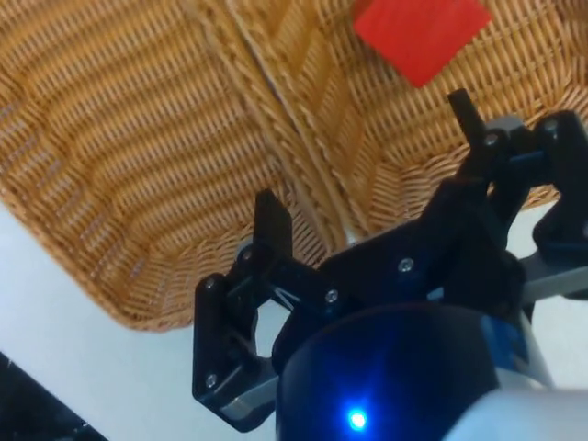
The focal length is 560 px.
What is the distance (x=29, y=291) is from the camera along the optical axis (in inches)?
19.85

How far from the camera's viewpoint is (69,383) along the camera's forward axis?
582 millimetres

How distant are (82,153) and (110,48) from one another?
0.290 ft

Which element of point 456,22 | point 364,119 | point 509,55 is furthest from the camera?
point 364,119

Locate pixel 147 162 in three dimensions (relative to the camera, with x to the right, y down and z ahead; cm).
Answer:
(-11.1, -5.1, 41.8)

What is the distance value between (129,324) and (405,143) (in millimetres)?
253

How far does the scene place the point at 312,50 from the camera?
33.8 cm

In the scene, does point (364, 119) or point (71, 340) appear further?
point (71, 340)

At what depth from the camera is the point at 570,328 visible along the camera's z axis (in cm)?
48.3

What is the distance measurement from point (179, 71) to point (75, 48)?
6.9cm

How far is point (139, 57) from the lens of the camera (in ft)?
1.217

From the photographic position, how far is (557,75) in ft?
1.157

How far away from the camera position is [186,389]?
57.1 cm

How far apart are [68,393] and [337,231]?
0.386 metres

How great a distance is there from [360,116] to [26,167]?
23.7cm

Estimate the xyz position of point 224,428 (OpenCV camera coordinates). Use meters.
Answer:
(-0.077, 0.214, 0.607)

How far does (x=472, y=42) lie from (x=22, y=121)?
305 millimetres

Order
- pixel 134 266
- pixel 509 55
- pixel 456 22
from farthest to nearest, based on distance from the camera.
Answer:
pixel 134 266
pixel 509 55
pixel 456 22

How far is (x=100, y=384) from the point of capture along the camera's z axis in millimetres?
579

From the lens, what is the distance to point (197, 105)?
1.271 ft

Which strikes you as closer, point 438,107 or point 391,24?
point 391,24

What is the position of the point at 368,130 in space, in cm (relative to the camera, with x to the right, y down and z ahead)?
(5.0, -6.9, 38.3)
